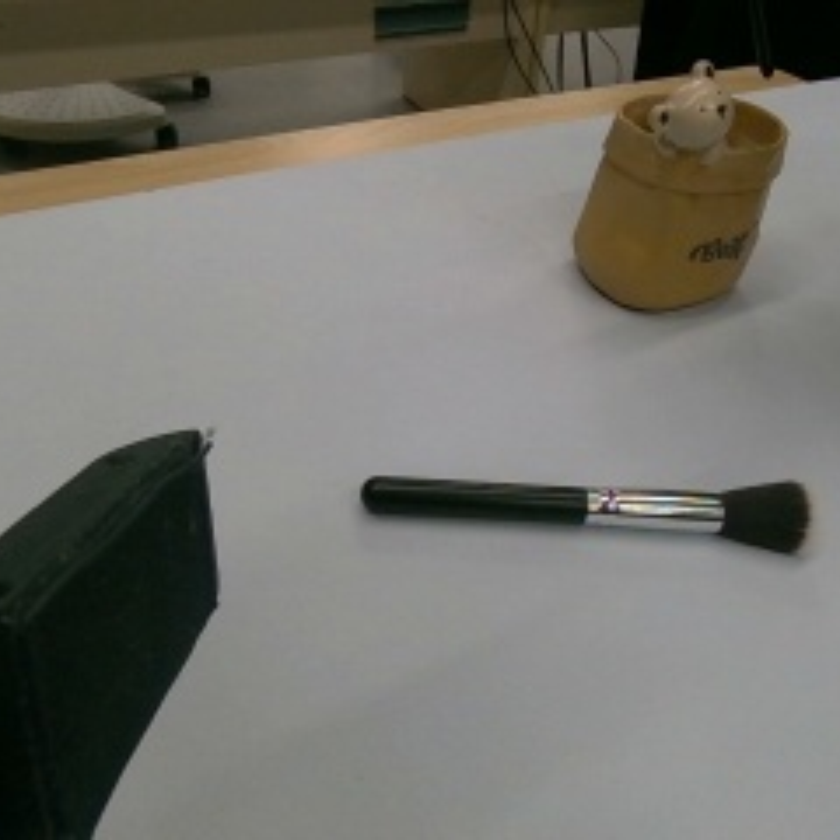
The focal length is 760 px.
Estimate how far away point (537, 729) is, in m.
0.202
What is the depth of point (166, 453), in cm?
8.6
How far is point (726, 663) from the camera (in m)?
0.221
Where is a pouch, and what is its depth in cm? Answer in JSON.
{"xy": [673, 211], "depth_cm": 31.9}
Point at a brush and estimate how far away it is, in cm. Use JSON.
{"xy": [586, 509], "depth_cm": 25.1}
